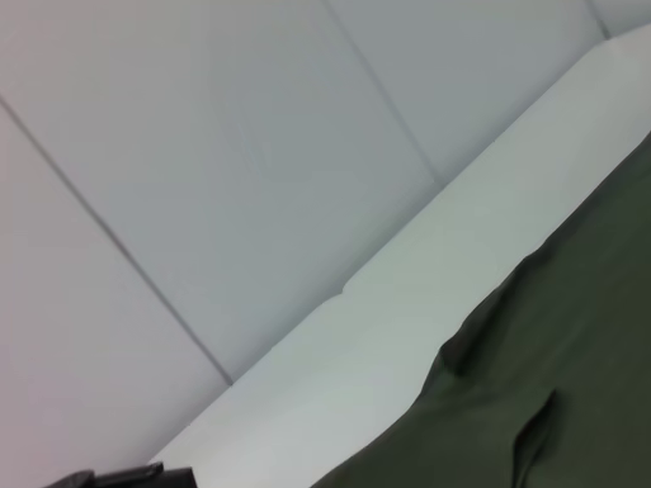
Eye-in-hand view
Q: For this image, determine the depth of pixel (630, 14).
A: 108 cm
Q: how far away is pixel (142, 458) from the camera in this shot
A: 83 cm
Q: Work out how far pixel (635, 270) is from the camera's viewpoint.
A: 52 cm
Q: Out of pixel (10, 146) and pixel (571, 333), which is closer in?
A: pixel (571, 333)
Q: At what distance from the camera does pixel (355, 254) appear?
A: 95 cm
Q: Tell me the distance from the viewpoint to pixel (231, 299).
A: 88 cm
